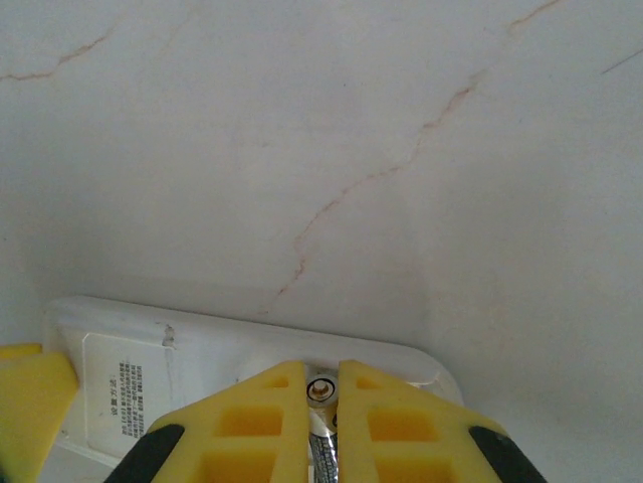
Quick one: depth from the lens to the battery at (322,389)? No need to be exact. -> About 9 cm
